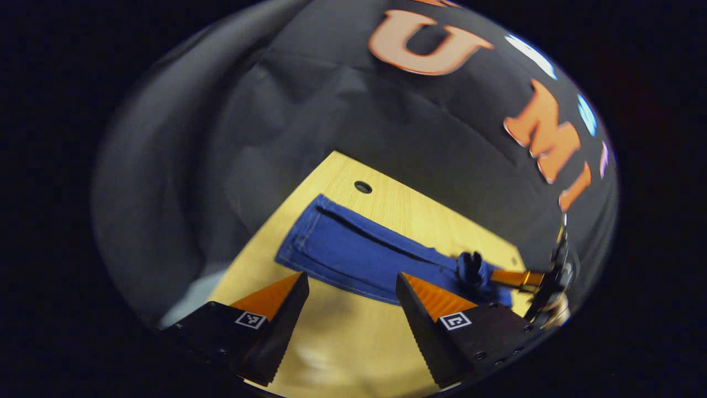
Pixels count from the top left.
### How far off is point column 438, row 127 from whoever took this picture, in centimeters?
roughly 44.0 cm

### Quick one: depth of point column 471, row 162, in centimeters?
roughly 47.2 cm

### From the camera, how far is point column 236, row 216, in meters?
roughly 0.541 m

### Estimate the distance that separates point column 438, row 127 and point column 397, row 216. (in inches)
roughly 12.8 in

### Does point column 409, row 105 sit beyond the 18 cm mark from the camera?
yes

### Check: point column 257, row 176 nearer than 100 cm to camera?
yes

